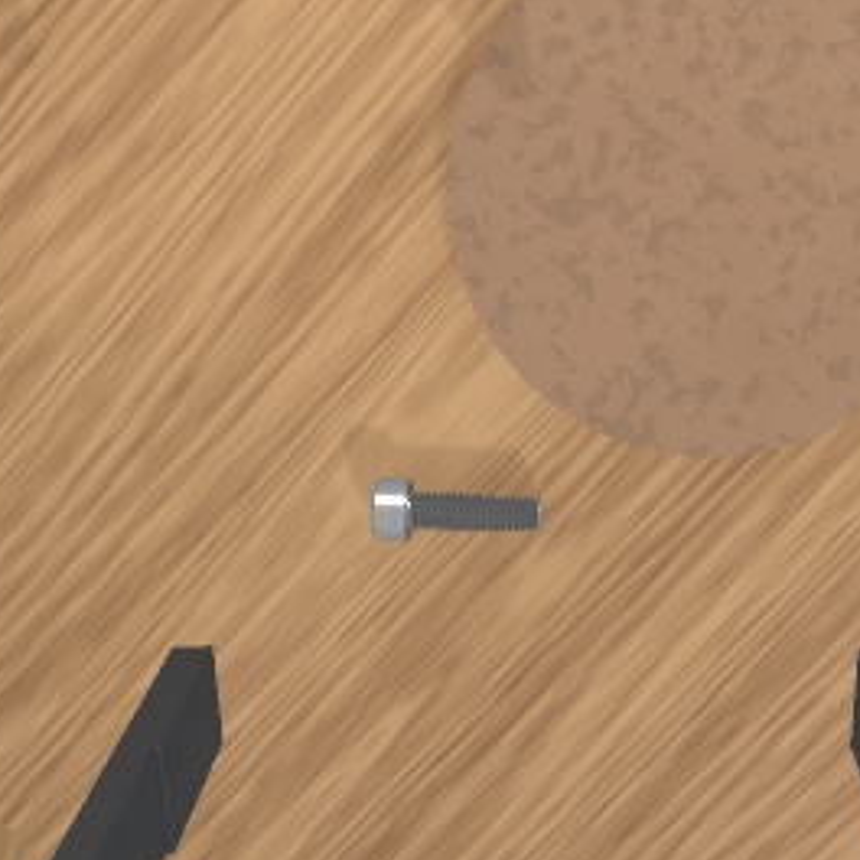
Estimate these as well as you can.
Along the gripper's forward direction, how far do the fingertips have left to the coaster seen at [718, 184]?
About 9.8 centimetres.

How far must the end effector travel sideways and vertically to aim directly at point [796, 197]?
Right 4.7 centimetres and up 4.9 centimetres.

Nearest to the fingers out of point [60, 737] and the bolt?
The bolt.

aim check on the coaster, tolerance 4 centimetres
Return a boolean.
False

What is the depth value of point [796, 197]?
About 24.0 centimetres.

